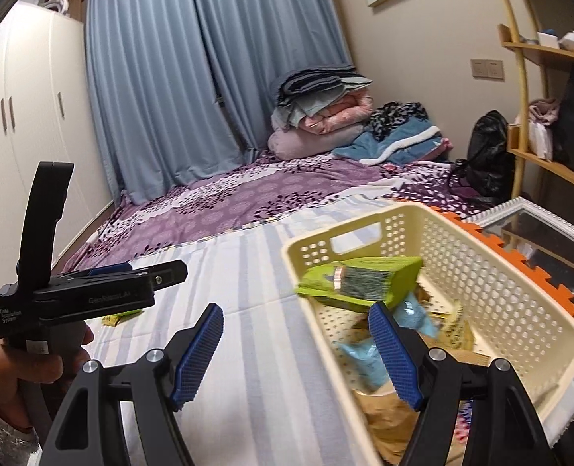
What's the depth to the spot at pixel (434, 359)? 2.5 in from the camera.
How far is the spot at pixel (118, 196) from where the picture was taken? Around 54.5 in.
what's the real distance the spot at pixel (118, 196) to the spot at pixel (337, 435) Just about 69.7 in.
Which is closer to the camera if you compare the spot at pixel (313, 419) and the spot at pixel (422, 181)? The spot at pixel (313, 419).
